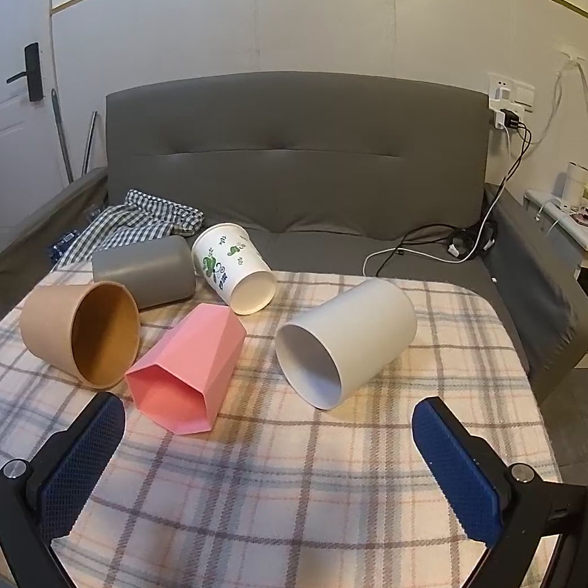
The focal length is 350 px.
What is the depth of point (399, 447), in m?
0.22
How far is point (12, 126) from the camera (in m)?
1.06
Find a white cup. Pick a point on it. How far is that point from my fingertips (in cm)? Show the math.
Where the fingertips would meet: pixel (273, 392), depth ≈ 12.9 cm
White cup: pixel (228, 260), depth ≈ 32.7 cm
Ahead = object depth − fingertip depth = 32.7 − 12.9 = 19.8 cm
Right of the fingertips ≈ -4.1 cm
Down from the fingertips ≈ -7.1 cm
Total distance = √(ahead² + right² + down²) = √(19.8² + (-4.1)² + (-7.1)²) = 21.4 cm
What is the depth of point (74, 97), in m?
0.96
